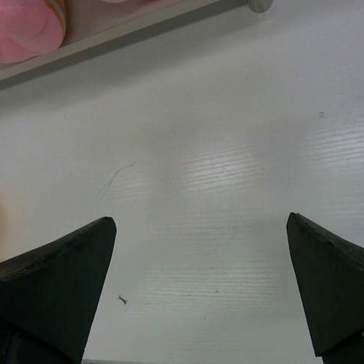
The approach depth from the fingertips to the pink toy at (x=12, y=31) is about 6.2 inches.
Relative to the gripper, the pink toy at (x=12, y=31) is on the left.
